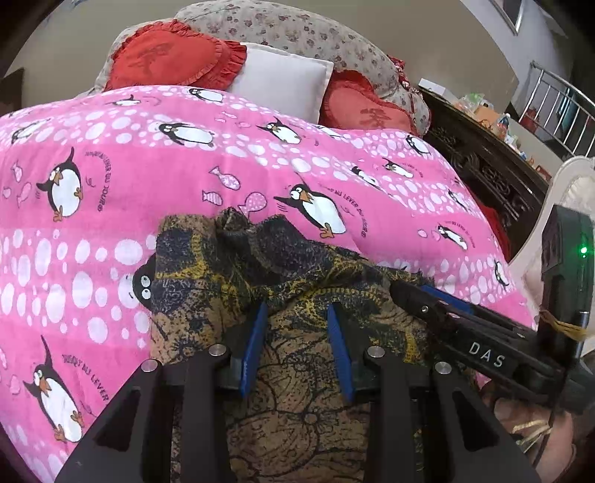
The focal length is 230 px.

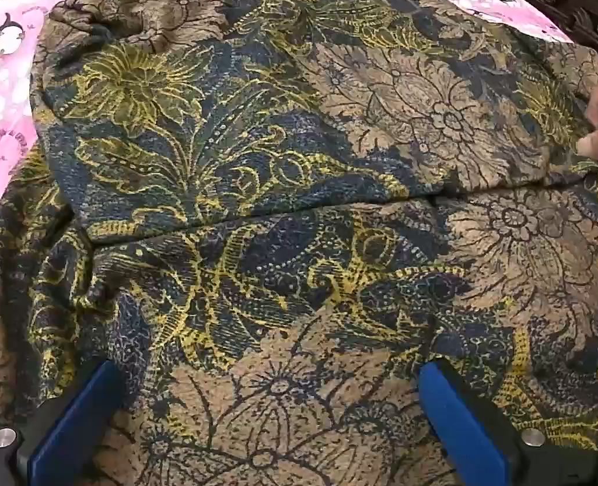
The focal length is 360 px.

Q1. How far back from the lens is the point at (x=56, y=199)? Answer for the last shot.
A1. 12.0 centimetres

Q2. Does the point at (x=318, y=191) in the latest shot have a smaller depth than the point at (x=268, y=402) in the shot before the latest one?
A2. No

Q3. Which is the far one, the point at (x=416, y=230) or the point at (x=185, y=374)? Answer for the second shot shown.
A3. The point at (x=416, y=230)

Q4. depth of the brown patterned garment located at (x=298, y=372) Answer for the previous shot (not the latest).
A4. 9.9 centimetres

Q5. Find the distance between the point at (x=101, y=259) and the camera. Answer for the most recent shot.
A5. 10.9 centimetres

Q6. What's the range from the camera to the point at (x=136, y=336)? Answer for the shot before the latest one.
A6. 8.3 centimetres

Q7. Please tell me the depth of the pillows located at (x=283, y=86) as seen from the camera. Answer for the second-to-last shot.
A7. 49.1 centimetres

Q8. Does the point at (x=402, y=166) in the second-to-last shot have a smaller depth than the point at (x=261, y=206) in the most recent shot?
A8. No

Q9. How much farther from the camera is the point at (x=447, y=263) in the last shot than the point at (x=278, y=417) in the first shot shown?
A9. 4.0 centimetres

